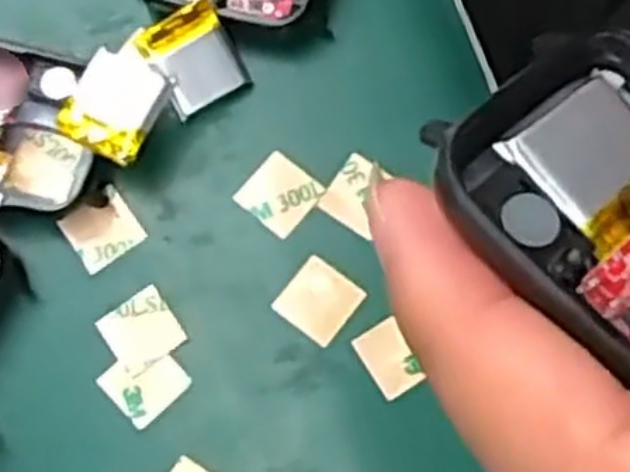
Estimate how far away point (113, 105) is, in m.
0.217
